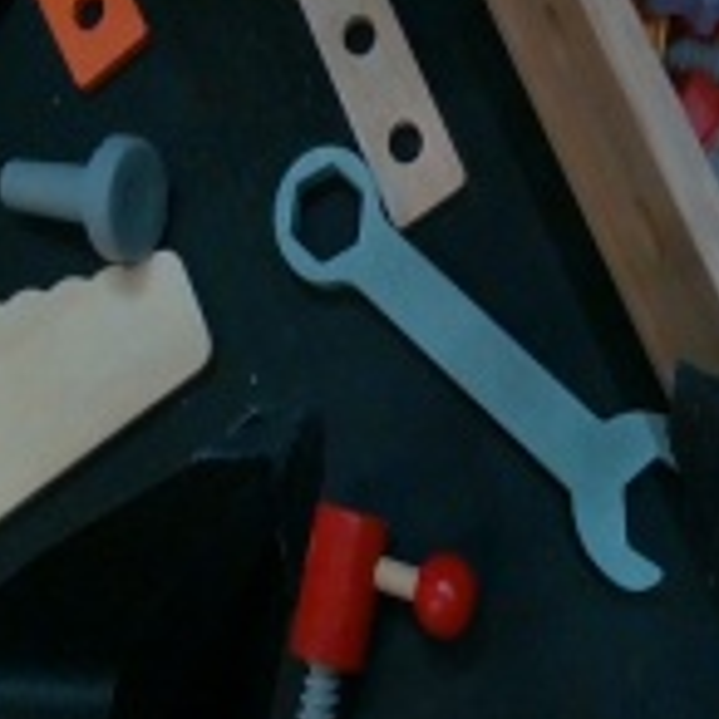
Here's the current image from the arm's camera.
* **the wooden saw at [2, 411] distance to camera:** 28 centimetres
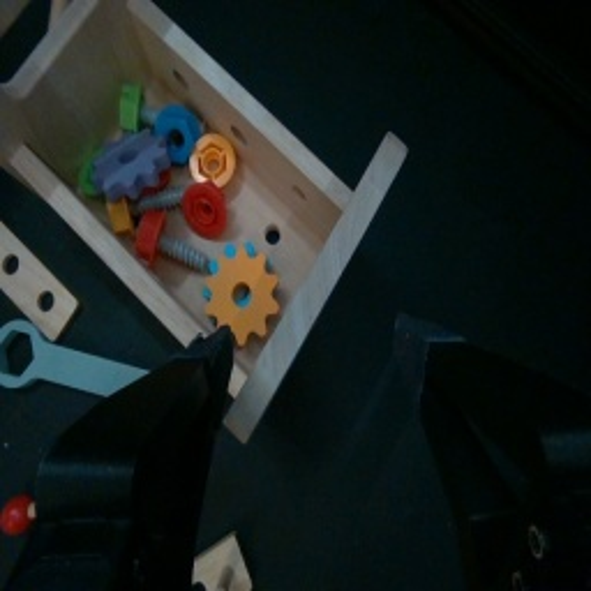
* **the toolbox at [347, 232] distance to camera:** 18 centimetres
